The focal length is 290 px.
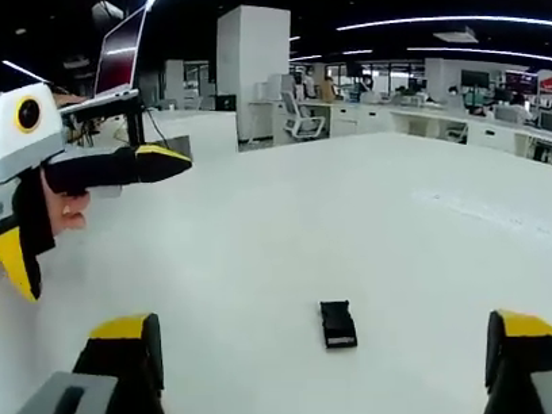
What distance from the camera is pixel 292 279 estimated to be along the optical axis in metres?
0.229

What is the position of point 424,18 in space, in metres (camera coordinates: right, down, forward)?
(2.287, -3.099, 3.409)

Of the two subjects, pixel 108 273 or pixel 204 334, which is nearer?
pixel 204 334

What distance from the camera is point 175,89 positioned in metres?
5.167

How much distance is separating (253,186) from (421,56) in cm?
544.9

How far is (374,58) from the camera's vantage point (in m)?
4.608

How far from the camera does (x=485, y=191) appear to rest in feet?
1.222

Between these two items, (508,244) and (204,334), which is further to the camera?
(508,244)

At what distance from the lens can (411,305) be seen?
0.598 feet

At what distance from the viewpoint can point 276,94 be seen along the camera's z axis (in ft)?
12.792

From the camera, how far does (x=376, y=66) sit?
4613mm

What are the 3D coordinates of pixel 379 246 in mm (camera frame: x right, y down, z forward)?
(99, 40, 262)

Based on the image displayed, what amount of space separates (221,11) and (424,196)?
17.819 feet

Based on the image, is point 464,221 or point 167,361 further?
point 464,221

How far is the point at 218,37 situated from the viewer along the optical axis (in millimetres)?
4766

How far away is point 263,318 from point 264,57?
505.3 centimetres

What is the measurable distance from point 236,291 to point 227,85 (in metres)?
5.190

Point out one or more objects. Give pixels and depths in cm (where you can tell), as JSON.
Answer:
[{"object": "buckle", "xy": [337, 324], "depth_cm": 16.9}, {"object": "stand", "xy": [134, 127]}]
